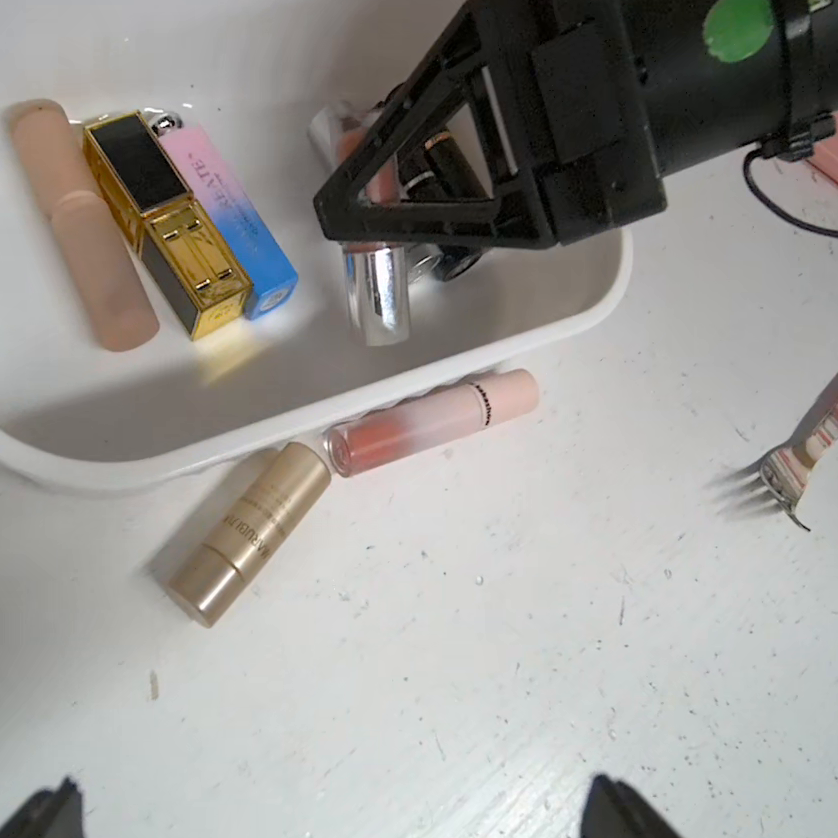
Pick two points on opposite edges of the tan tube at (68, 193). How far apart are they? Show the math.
Real size: about 9.1 cm
Edge pixels: (28, 103), (136, 346)
Size in the image = sqrt((136 - 28)^2 + (346 - 103)^2) = 266 px
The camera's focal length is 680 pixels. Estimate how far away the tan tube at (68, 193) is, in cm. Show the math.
Depth = focal length * real size / size in the image = 680 * 9.1 / 266 = 23.3 cm
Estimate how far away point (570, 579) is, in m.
0.277
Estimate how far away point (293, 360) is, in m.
0.263
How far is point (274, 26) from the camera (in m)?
0.267
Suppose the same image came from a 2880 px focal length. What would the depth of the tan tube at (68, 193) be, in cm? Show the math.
Depth = focal length * real size / size in the image = 2880 * 9.1 / 266 = 98.5 cm
